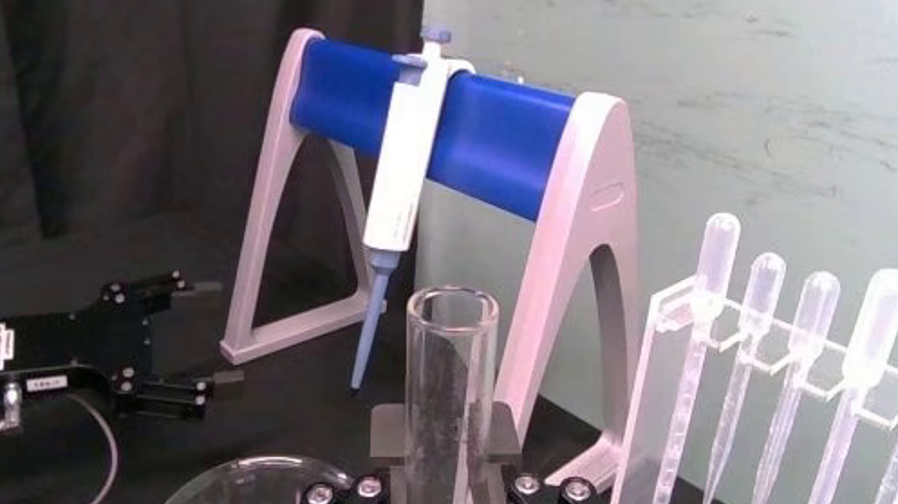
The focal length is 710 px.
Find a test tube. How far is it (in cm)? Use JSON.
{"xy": [450, 367], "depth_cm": 13.5}
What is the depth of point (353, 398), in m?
0.583
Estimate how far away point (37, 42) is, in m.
0.754
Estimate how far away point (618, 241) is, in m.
0.397
